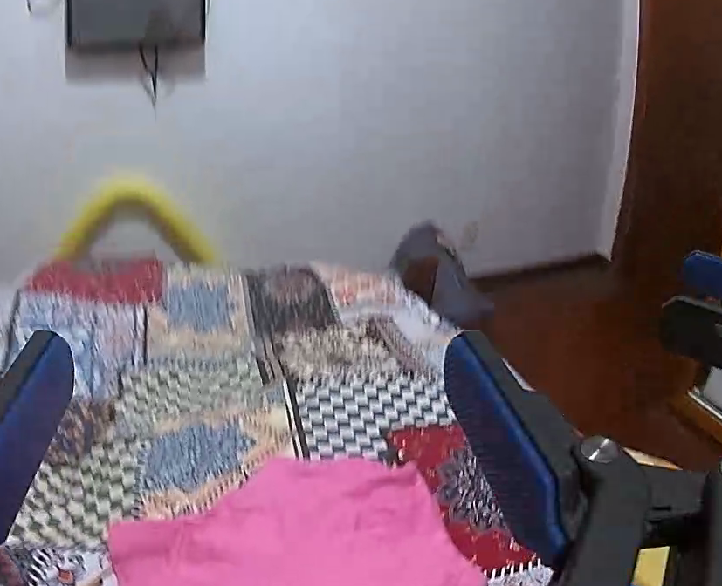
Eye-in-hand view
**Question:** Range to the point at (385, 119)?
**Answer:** 174.9 centimeters

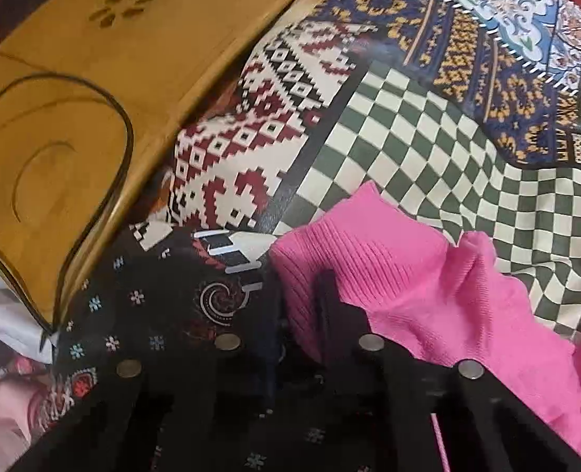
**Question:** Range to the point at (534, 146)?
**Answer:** 20.3 centimeters

